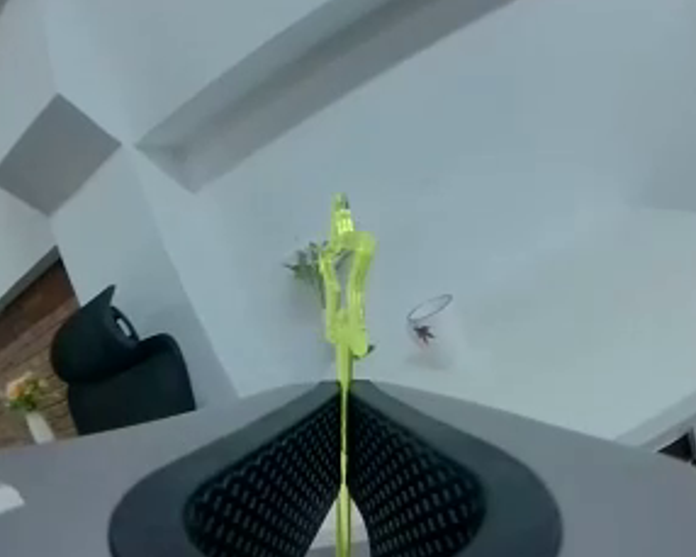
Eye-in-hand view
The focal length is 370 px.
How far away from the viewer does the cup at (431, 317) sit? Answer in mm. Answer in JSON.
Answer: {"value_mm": 552}
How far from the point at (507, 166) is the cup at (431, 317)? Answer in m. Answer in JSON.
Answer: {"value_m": 0.447}
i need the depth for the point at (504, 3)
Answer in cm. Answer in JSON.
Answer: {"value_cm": 67.5}
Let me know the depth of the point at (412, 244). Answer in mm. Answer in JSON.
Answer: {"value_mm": 862}
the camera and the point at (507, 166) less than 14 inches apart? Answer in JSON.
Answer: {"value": false}
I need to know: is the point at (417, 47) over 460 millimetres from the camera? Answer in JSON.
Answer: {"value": true}
